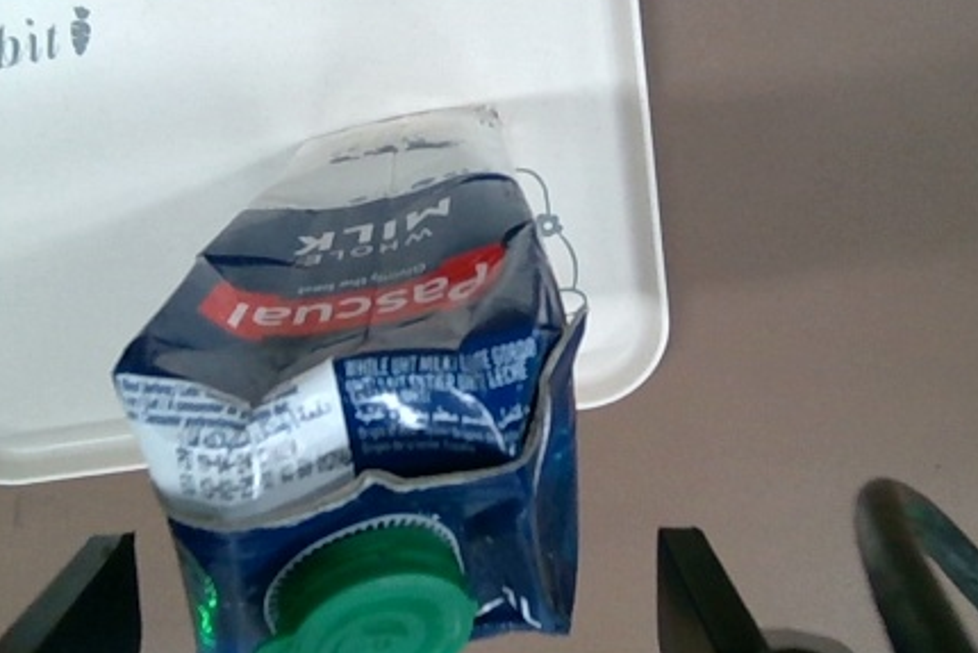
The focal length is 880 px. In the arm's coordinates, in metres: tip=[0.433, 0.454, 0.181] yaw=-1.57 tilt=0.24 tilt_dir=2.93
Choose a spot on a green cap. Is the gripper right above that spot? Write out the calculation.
Green cap: pixel (365, 633)
Where the gripper would land: (398, 544)
Error right in the image ~ -0.001 m
Error up in the image ~ 0.011 m (measured in the arm's xy plane; from this camera angle, the point appears below the landing spot)
Image right, in the arm's axes = (cos(yaw), sin(yaw)) = (cos(-1.57), sin(-1.57)) = (0.001, -1.000)
Image up, in the arm's axes = (-sin(yaw), cos(yaw)) = (1.000, 0.001)
Move = error right * image right + error up * image up = -0.001 * (0.001, -1.000) + 0.011 * (1.000, 0.001) = (0.011, 0.001) m
New position = tip + move = (0.433, 0.454) + (0.011, 0.001) = (0.444, 0.455) m
Distance to move = sqrt(0.011**2 + 0.001**2) = 0.011 m
Lined up (within 0.02 m)? 0.011 < 0.02, so yes
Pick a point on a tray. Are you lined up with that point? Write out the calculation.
Tray: pixel (64, 128)
Where the gripper would land: (398, 544)
Error right in the image ~ -0.137 m
Error up in the image ~ 0.037 m
Image right, in the arm's axes = (cos(yaw), sin(yaw)) = (cos(-1.57), sin(-1.57)) = (0.001, -1.000)
Image up, in the arm's axes = (-sin(yaw), cos(yaw)) = (1.000, 0.001)
Move = error right * image right + error up * image up = -0.137 * (0.001, -1.000) + 0.037 * (1.000, 0.001) = (0.037, 0.137) m
New position = tip + move = (0.433, 0.454) + (0.037, 0.137) = (0.470, 0.591) m
Distance to move = sqrt(0.037**2 + 0.137**2) = 0.142 m
Lined up (within 0.02 m)? 0.142 >= 0.02, so no
